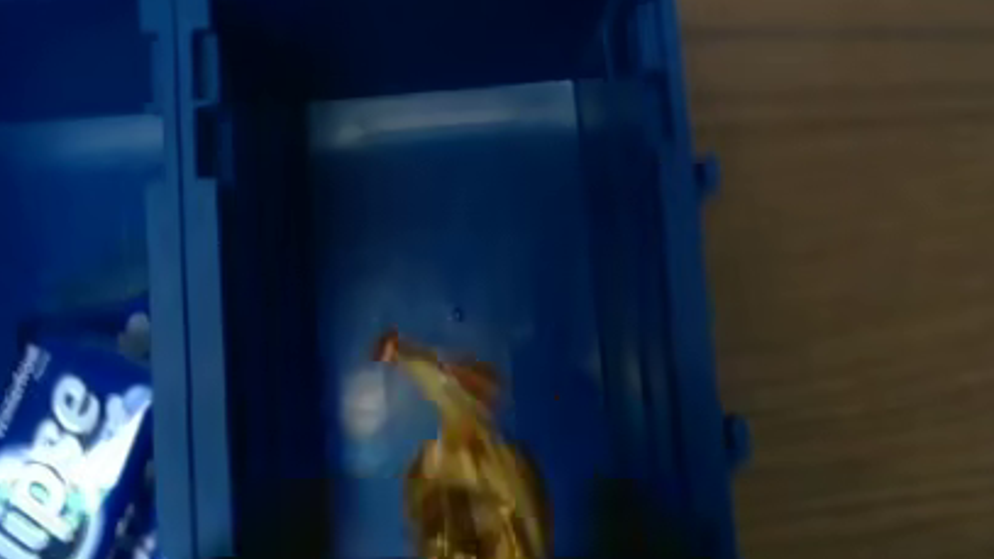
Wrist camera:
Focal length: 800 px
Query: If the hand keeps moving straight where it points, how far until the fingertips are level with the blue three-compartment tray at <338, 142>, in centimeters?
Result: 14.8 cm
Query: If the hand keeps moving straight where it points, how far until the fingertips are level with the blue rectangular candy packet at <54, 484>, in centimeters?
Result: 5.2 cm
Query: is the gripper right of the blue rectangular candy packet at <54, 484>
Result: yes
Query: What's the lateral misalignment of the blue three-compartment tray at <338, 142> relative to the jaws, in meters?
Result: left: 0.052 m
